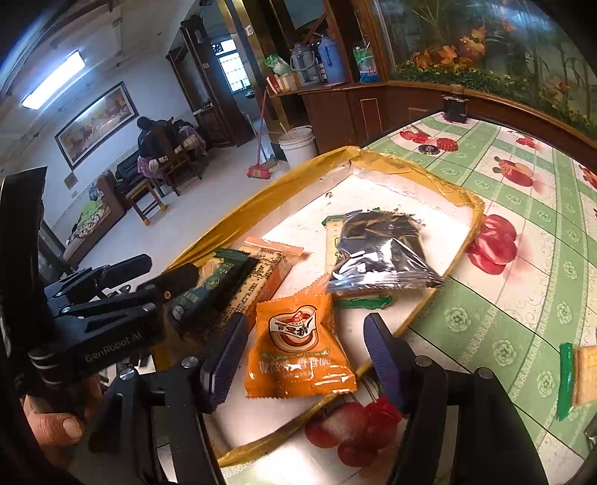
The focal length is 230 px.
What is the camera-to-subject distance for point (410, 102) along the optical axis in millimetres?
962

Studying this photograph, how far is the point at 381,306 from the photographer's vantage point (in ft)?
0.524

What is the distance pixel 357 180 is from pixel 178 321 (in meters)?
0.255

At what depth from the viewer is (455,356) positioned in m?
0.122

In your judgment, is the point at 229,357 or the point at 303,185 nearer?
the point at 229,357

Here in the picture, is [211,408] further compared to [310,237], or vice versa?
[310,237]

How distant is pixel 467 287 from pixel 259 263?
18.0 cm

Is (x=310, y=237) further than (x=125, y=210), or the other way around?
(x=125, y=210)

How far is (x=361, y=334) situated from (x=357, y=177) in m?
0.205

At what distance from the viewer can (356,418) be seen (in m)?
0.118

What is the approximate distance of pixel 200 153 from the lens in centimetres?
284.7

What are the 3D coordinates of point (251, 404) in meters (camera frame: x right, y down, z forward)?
(-0.038, 0.106, 0.139)

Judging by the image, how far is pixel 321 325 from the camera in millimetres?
132

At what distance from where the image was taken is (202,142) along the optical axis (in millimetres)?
2807

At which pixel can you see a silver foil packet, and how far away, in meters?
[377,254], 0.130 meters

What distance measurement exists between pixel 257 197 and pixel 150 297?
0.157 meters

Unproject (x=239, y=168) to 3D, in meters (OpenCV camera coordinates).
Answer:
(-0.779, -1.064, 2.533)

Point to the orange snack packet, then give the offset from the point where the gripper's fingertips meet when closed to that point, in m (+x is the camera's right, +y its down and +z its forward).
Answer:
[299,347], offset (-0.004, 0.015, -0.006)

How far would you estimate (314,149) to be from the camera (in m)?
1.745
